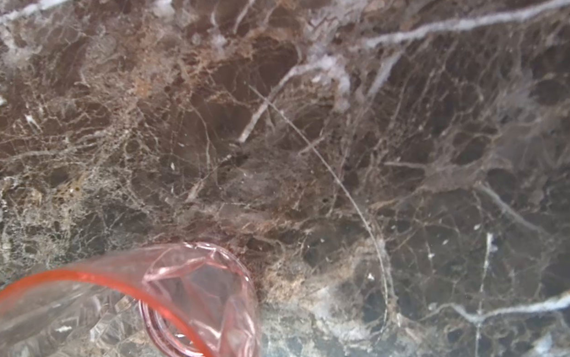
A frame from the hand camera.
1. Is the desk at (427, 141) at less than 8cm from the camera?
nope
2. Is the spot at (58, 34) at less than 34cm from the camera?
yep
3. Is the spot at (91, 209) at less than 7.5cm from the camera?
nope
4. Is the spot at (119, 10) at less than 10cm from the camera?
nope
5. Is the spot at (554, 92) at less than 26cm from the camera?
yep
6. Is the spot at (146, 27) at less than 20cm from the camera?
yep
